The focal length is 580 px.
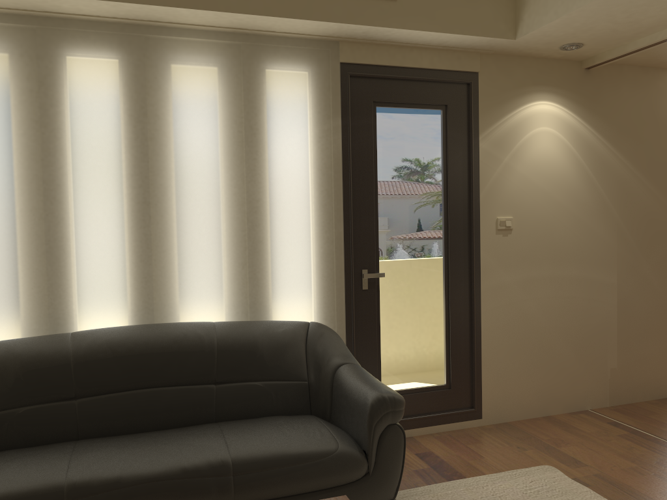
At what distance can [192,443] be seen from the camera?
8.54 feet

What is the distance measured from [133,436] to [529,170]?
309 cm

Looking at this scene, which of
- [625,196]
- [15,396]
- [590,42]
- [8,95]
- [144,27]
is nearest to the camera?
[15,396]

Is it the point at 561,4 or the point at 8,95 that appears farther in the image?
the point at 561,4

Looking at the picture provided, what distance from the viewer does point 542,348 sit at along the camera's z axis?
421 cm

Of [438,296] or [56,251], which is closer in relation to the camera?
[56,251]

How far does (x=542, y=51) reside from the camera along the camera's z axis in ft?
13.0

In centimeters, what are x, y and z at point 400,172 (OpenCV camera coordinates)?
(45, -52, 387)

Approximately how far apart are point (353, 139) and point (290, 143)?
435 mm

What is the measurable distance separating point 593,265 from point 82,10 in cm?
379

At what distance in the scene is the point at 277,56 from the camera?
350 cm

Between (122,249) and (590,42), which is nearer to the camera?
(122,249)

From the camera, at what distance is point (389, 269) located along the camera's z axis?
12.7 ft

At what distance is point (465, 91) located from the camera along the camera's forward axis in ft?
13.0

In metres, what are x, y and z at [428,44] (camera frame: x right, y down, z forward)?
(0.62, -1.34, 3.76)

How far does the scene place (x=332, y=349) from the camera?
329cm

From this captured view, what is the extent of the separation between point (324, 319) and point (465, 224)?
1204 millimetres

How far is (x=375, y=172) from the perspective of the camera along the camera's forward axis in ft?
12.4

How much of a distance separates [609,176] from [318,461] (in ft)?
10.4

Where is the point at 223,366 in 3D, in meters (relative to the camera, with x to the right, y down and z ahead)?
(-0.58, 0.61, 3.04)

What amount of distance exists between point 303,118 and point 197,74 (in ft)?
2.23

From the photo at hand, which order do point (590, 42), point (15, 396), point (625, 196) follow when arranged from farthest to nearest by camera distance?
1. point (625, 196)
2. point (590, 42)
3. point (15, 396)

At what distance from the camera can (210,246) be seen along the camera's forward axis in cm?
341
